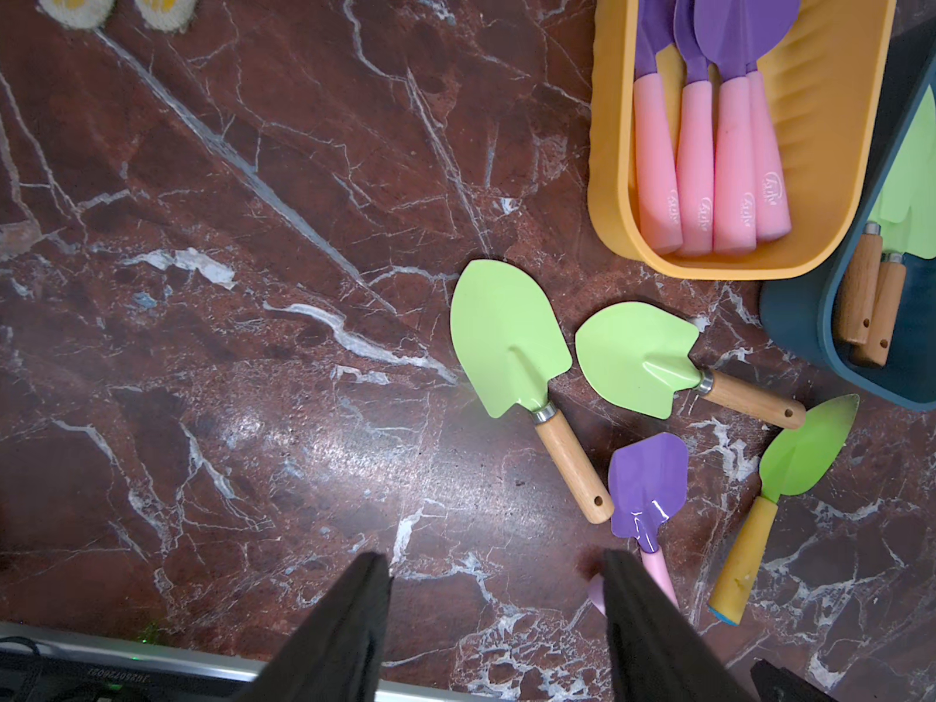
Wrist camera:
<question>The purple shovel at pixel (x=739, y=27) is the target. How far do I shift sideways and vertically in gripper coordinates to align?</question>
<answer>154 millimeters right, then 145 millimeters up.</answer>
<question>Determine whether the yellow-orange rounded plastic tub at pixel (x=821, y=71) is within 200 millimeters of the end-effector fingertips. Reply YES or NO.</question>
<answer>NO.</answer>
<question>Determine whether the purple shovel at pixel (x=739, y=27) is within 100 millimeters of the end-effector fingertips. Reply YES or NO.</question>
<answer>NO.</answer>
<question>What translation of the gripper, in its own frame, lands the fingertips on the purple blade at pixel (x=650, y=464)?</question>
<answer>120 millimeters right, then 122 millimeters down, then 170 millimeters forward.</answer>
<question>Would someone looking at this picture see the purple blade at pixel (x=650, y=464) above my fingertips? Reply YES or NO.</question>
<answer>YES.</answer>
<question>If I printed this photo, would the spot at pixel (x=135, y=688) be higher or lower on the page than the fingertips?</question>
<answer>Lower.</answer>
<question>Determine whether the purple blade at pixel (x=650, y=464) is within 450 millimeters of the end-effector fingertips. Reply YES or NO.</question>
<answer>YES.</answer>
